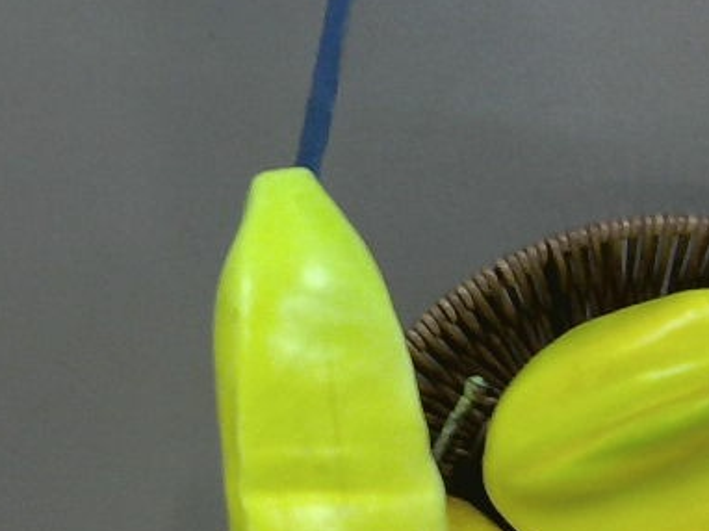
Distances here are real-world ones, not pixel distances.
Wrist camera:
From the spot at (238, 207) to the spot at (284, 489) it is 7.9 inches.
Measured from the camera, the spot at (125, 223) is 12.4 inches away.
The spot at (238, 207) appears at a camera distance of 12.4 inches.
The picture puts the spot at (284, 489) at a depth of 4.9 inches.
The actual distance between the spot at (130, 284) and the spot at (199, 442) is close to 2.5 inches.
From the viewpoint of this photo, the spot at (199, 442) is 12.2 inches away.
The spot at (130, 284) has a depth from the camera of 12.4 inches.
